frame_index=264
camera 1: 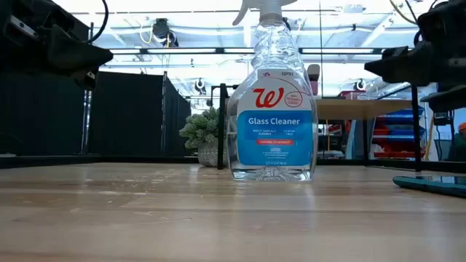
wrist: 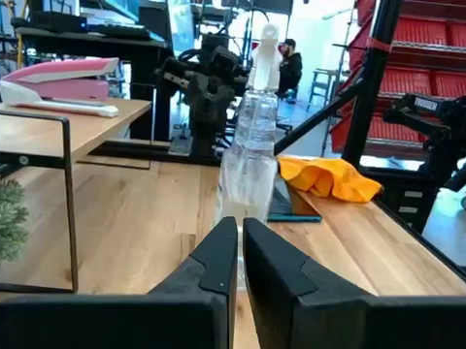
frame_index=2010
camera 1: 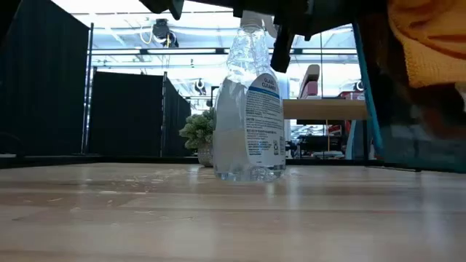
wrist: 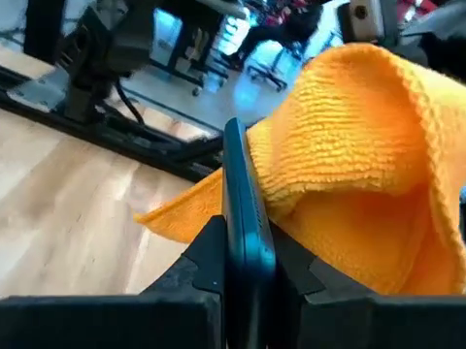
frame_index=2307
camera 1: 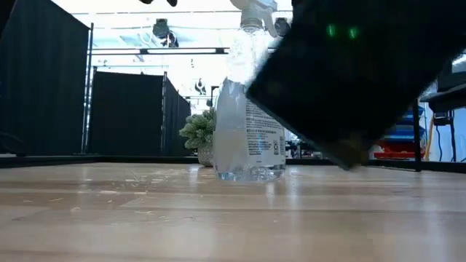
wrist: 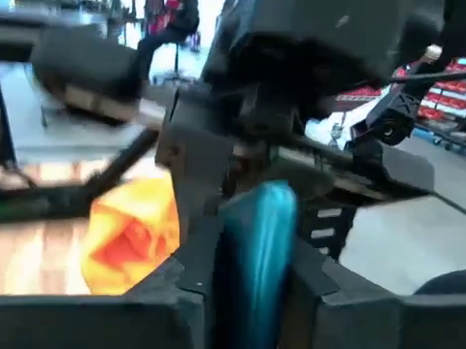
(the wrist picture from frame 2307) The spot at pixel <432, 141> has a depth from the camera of 361 cm.
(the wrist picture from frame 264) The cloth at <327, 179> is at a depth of 65 cm.
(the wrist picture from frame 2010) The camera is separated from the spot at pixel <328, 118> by 11 cm.
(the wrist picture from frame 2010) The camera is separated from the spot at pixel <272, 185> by 11 cm.
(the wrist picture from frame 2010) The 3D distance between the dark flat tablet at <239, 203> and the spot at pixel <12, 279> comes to 23 cm.
